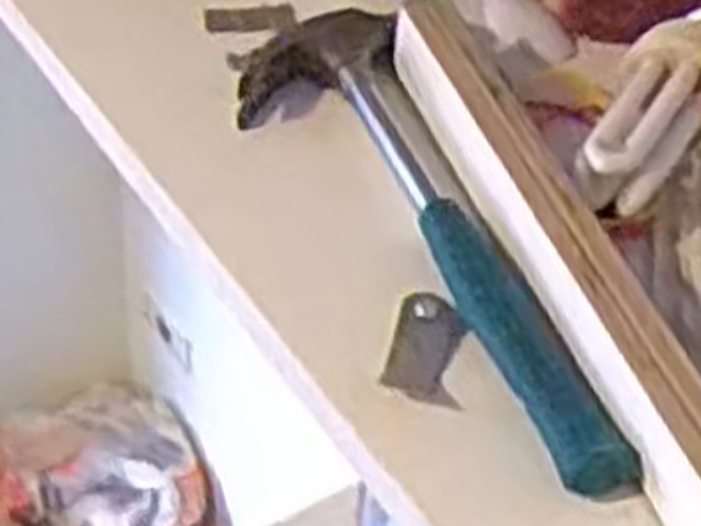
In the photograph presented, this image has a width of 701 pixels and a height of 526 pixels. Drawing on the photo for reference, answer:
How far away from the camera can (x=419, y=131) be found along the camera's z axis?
587 mm

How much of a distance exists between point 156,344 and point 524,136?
1.437 meters

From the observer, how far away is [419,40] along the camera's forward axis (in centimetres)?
59.1

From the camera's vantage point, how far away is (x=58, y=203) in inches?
75.43

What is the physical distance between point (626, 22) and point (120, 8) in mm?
238

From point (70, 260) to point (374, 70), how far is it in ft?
4.589

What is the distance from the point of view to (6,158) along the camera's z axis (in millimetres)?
1901

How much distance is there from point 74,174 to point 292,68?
1330mm

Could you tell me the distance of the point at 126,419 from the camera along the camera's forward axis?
1966mm

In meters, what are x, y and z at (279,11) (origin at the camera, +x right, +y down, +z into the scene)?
(-0.032, -0.113, 0.640)

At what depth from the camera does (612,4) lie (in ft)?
2.034

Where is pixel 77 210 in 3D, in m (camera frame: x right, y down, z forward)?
(-0.363, -0.071, 1.914)

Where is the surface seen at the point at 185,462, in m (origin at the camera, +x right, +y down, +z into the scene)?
(-0.222, 0.266, 1.947)

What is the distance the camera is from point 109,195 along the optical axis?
188.4 cm

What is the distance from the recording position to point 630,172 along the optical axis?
0.525 m

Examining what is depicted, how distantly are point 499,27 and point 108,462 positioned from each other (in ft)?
4.639

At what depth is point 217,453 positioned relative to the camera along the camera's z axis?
1.988 meters
